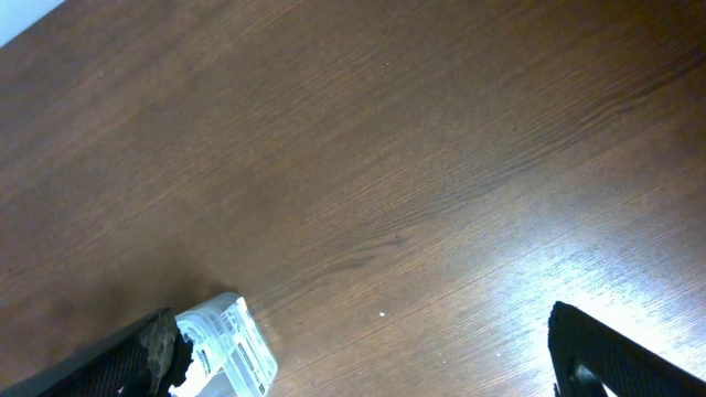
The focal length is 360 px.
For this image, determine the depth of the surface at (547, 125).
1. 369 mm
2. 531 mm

1. 369 mm

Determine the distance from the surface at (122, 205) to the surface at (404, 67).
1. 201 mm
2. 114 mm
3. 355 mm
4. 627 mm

3. 355 mm

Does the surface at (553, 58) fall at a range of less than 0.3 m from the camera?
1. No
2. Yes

1. No

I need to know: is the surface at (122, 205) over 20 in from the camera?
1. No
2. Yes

1. No

